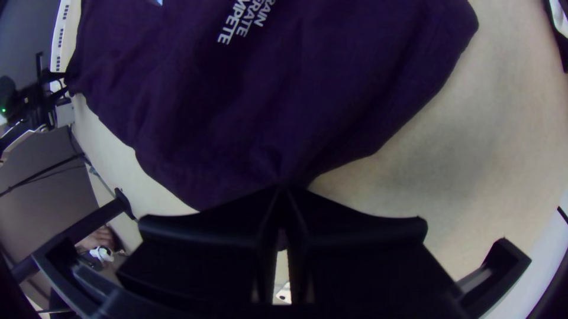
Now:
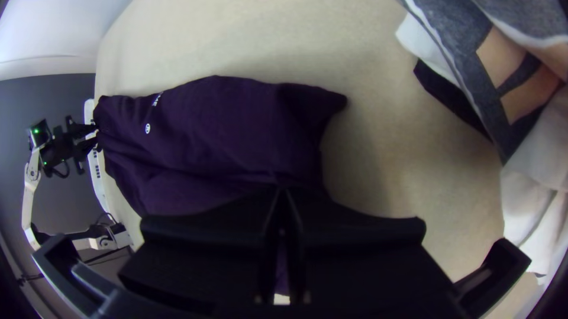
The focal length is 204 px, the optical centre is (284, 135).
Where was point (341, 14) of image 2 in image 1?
out of view
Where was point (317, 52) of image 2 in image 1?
out of view
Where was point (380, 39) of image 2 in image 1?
out of view
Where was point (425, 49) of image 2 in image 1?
out of view
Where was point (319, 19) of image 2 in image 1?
out of view
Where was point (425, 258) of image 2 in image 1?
on the gripper
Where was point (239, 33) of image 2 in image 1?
out of view
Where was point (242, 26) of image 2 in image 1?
out of view
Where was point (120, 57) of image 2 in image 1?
out of view
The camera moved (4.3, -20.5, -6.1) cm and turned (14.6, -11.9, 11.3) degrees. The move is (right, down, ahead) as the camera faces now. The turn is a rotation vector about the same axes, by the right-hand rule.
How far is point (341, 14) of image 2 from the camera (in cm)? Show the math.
Match in image 1: out of view, so can't triangulate
Estimated depth ~ 11.5 cm
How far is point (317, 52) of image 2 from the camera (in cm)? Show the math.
Match in image 1: out of view, so can't triangulate
Estimated depth ~ 12.7 cm
